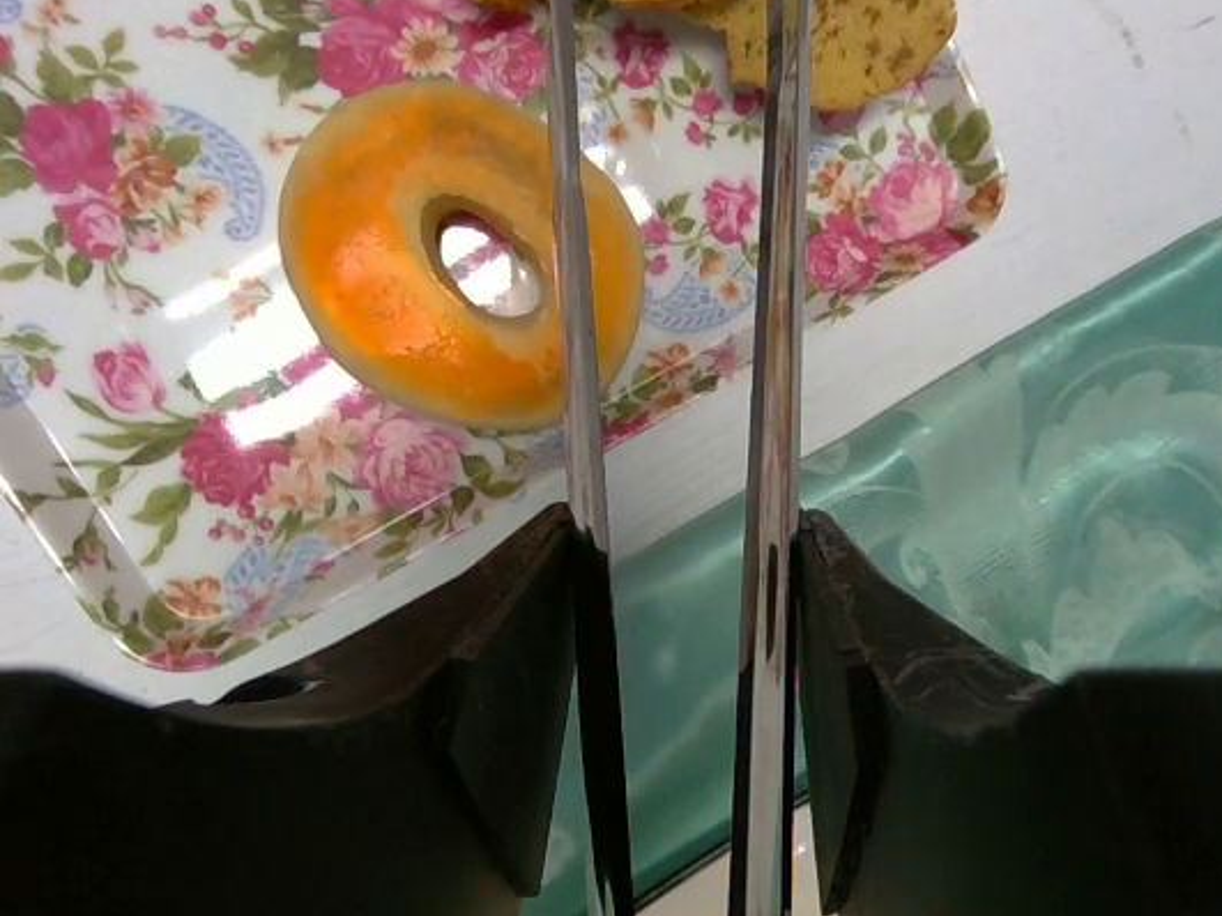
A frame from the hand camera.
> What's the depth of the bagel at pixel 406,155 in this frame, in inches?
The bagel at pixel 406,155 sits about 8.7 inches away.
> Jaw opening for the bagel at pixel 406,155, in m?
0.066 metres, roughly.
